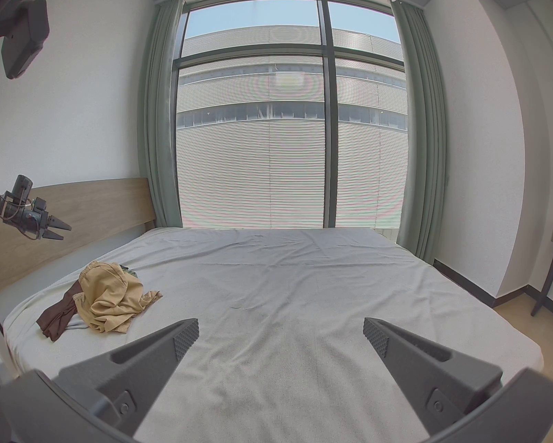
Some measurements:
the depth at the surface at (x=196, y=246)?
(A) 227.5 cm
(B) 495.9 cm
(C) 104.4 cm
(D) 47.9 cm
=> C
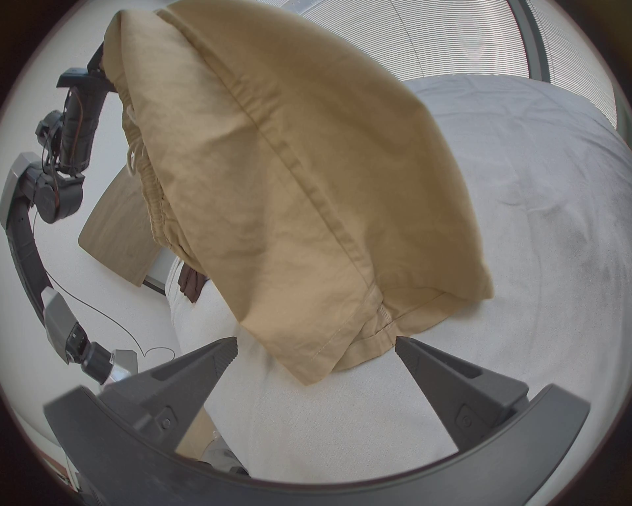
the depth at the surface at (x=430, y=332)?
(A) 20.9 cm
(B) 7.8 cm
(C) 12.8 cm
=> C
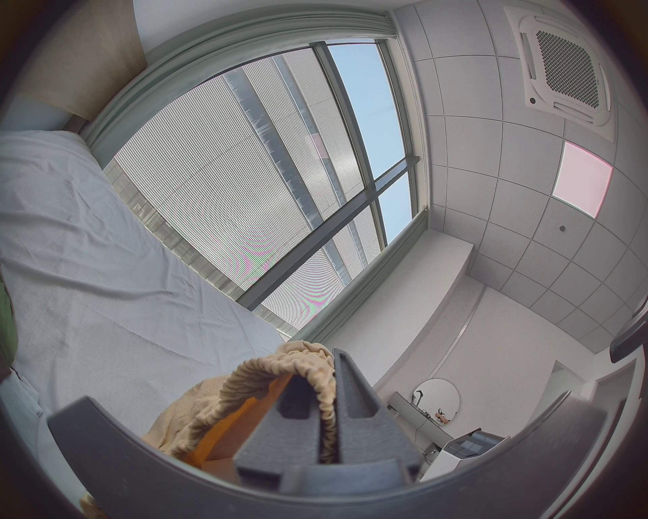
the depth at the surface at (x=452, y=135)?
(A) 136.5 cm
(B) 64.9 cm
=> A
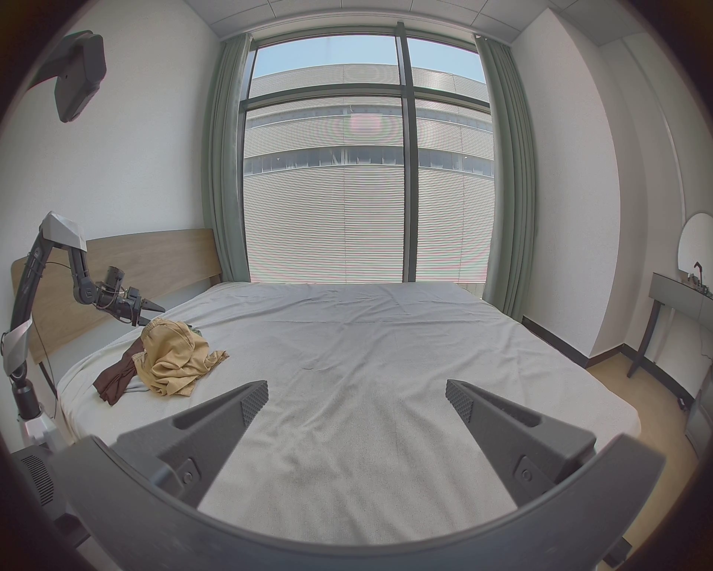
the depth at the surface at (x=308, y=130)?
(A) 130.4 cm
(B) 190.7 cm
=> A
